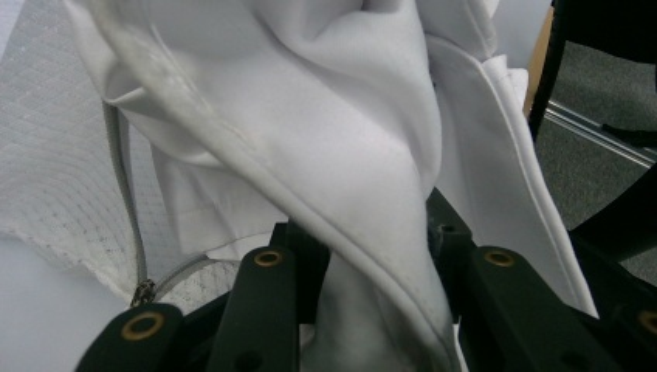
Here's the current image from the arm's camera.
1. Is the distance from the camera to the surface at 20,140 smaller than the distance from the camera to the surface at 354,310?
nope
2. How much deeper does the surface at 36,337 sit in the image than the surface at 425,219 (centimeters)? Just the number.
7.7
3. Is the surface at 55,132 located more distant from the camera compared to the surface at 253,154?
yep
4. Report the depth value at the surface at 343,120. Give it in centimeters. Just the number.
7.8
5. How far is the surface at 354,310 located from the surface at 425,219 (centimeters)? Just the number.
2.6
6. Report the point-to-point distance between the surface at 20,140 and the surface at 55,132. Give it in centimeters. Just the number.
1.7
